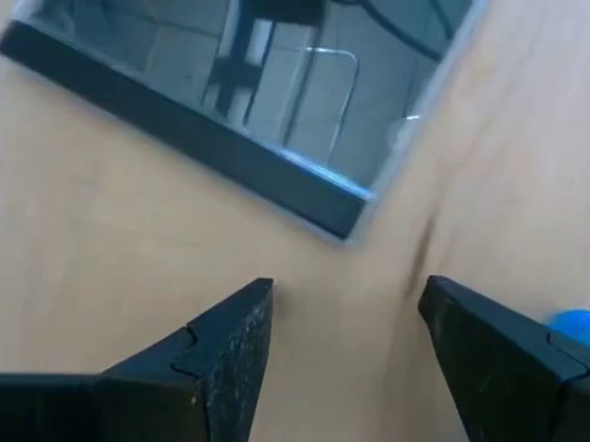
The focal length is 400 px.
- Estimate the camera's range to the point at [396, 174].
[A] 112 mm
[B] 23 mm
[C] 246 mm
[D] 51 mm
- [A] 112 mm
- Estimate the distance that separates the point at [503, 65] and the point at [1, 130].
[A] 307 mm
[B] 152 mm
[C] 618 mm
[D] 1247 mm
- [B] 152 mm
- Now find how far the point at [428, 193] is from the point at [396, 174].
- 10 mm.
